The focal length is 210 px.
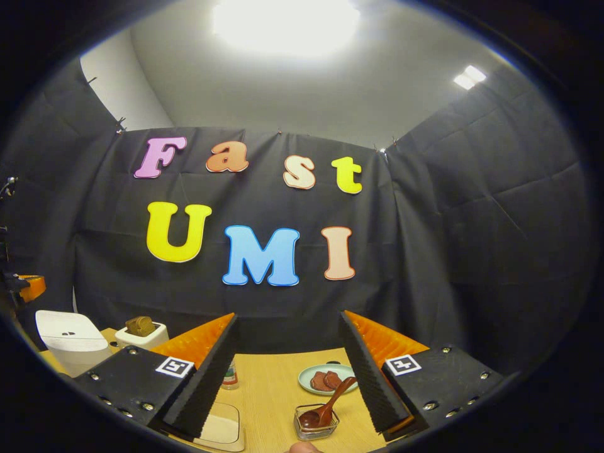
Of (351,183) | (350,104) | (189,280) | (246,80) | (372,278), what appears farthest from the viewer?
(350,104)

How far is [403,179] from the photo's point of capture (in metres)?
1.153

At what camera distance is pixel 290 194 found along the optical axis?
41.88 inches

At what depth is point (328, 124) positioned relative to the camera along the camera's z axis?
2.481 metres

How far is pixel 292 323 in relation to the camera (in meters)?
0.826

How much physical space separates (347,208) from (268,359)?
0.945m

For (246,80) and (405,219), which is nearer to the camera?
(405,219)

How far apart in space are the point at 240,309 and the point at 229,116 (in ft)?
8.997

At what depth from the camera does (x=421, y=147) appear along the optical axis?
1024 mm

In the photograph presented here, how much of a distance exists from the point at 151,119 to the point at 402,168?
2998mm

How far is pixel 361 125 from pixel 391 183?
1750 mm

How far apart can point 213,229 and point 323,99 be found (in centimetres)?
223.2

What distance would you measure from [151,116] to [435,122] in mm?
3124

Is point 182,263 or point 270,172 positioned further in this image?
point 270,172

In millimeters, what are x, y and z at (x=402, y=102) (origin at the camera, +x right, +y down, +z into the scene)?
(1296, -1754, 1848)

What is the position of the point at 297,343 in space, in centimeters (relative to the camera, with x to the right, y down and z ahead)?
(-0.9, 61.3, 79.3)

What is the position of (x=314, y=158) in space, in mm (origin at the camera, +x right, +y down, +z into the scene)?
(86, -488, 1218)

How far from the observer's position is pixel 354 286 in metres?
0.954

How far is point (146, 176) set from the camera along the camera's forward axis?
81.0cm

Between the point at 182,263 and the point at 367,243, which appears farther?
the point at 367,243

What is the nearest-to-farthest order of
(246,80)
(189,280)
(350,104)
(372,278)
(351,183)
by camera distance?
(189,280) → (372,278) → (351,183) → (246,80) → (350,104)

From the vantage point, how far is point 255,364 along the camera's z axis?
56.9 cm

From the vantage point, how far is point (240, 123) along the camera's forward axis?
2462mm
